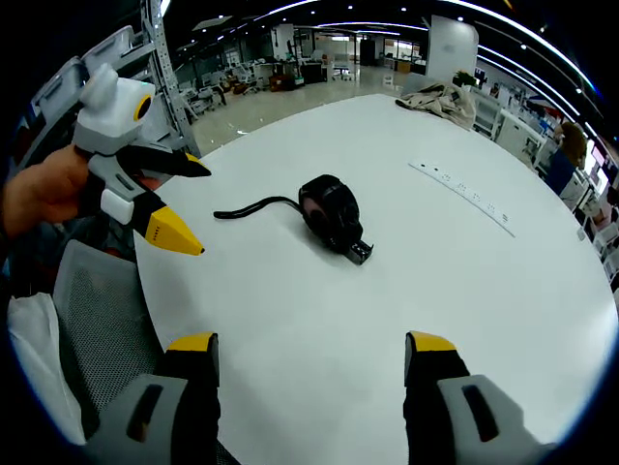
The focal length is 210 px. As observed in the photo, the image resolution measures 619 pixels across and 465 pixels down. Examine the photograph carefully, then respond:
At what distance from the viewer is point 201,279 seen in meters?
0.266

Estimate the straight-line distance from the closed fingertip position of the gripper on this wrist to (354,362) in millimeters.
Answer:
108

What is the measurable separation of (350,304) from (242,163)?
39.5 centimetres

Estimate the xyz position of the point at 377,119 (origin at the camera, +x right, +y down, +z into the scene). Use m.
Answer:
(0.213, -0.397, 0.574)

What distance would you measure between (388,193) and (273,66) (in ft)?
17.256

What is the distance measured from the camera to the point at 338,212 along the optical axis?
231 millimetres

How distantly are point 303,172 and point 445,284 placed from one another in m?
0.323

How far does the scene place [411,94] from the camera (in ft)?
2.594

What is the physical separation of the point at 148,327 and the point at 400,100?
3.594ft

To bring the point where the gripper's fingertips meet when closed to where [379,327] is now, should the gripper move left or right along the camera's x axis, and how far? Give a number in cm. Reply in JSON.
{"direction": "right", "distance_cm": 7.3}

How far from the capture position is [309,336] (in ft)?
0.705

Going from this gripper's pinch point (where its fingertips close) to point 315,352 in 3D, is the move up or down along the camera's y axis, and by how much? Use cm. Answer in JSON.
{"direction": "down", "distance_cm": 6.4}

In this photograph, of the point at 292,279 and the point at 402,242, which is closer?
the point at 292,279

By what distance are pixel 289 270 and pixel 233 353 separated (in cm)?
13.0

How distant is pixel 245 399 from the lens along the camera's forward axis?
169 millimetres

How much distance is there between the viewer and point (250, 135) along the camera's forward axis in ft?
1.789

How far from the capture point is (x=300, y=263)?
274 millimetres

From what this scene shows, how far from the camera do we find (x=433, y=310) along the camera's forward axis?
21.8cm

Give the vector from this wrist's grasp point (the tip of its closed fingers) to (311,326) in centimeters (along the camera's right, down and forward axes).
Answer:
(-0.6, 3.9, 9.6)

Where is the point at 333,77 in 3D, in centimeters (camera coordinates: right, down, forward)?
(52.8, -428.9, 420.9)

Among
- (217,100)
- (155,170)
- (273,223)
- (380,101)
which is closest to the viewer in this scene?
(155,170)

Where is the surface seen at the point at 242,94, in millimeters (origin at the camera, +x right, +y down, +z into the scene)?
(-1748, -3556, 3905)

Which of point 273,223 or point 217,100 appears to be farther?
point 217,100

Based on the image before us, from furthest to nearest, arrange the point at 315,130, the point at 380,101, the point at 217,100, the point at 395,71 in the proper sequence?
1. the point at 395,71
2. the point at 217,100
3. the point at 380,101
4. the point at 315,130

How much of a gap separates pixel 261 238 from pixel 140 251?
0.902 feet

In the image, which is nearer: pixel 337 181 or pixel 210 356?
pixel 210 356

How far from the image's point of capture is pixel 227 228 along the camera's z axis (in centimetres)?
32.2
